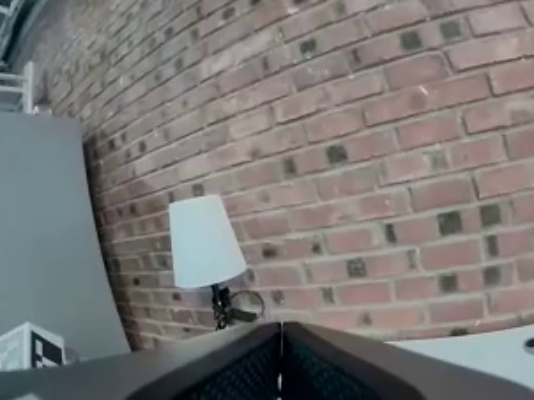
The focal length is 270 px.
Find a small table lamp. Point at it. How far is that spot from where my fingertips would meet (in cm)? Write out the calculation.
Where the fingertips would meet: pixel (264, 318), depth ≈ 10.7 cm
Small table lamp: pixel (207, 257), depth ≈ 50.3 cm
Ahead = object depth - fingertip depth = 50.3 - 10.7 = 39.6 cm
Right of the fingertips ≈ -13.5 cm
Down from the fingertips ≈ 7.2 cm
Distance = √(ahead² + right² + down²) = √(39.6² + (-13.5)² + 7.2²) = 42.5 cm
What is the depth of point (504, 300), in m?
0.403
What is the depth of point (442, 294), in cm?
45.4
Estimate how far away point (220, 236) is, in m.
0.525
